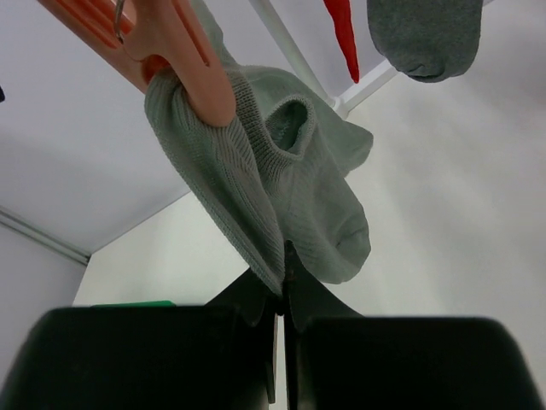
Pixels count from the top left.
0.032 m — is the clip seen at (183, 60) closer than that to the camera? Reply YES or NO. NO
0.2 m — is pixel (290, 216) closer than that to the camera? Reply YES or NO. YES
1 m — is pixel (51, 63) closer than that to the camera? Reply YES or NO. YES
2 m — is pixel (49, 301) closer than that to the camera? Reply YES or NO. YES
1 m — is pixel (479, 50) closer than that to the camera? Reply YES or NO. YES
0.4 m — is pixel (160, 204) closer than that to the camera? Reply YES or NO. NO
